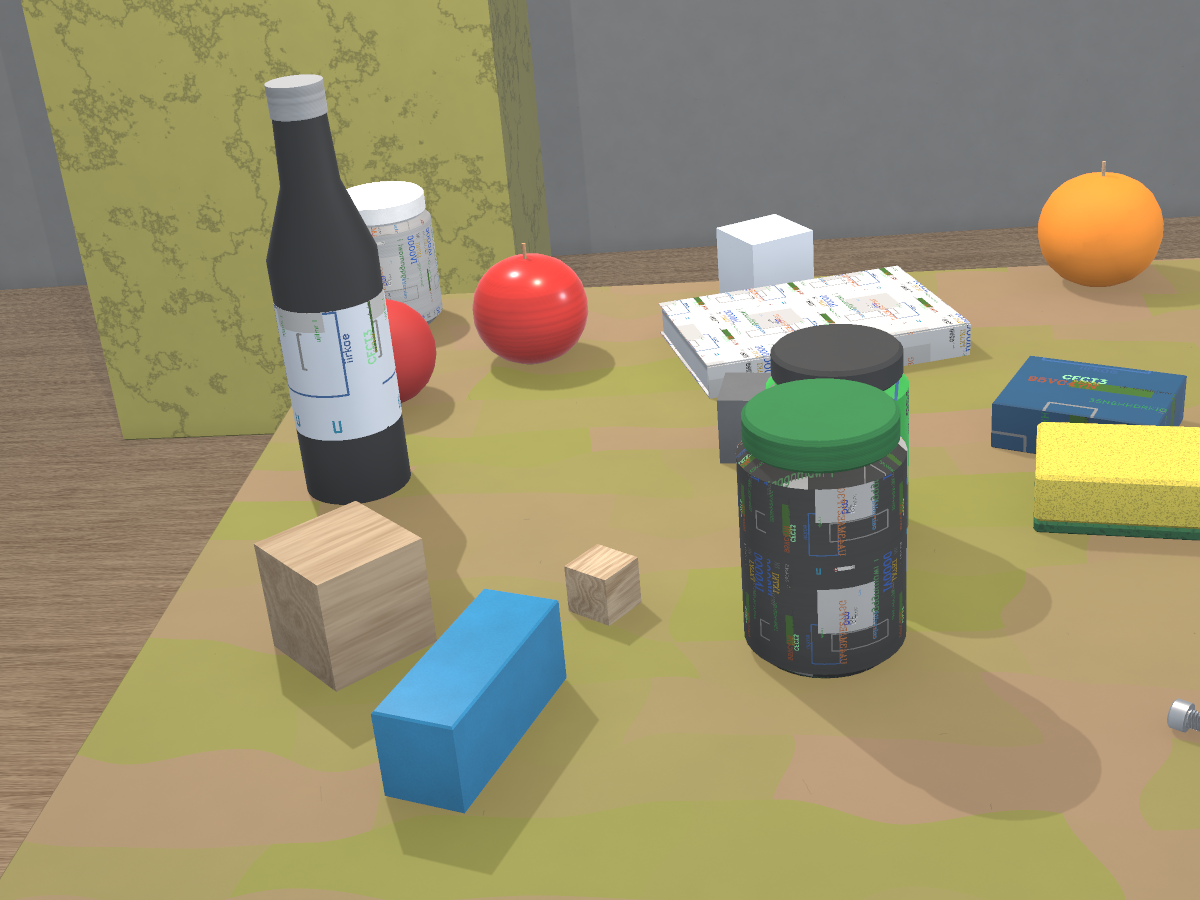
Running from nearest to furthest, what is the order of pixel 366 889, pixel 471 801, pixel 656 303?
pixel 366 889 < pixel 471 801 < pixel 656 303

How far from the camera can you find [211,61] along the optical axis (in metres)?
2.811

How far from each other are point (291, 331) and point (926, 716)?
15.53 inches

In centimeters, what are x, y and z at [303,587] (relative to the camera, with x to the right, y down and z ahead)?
(-13.2, 6.1, 70.4)

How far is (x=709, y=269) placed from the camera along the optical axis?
149.86 inches

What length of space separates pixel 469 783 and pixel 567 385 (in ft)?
1.380

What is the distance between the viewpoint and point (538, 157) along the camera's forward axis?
3.281m

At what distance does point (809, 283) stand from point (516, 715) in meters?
0.507

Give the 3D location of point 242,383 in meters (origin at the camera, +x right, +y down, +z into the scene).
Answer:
(-0.701, -0.130, 3.088)

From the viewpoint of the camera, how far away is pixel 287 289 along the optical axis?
2.734 ft

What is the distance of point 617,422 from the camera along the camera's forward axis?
0.954 m

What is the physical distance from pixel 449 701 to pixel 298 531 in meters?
0.151

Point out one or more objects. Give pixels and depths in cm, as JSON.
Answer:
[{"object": "bottle", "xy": [331, 311], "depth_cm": 83.4}, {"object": "book", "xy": [788, 307], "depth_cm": 104.4}]

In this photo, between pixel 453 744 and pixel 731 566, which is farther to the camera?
pixel 731 566

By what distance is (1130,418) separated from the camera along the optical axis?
840 millimetres

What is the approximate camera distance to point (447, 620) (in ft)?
2.507

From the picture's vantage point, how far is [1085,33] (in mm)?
3692

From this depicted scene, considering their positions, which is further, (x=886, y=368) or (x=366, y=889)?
(x=886, y=368)
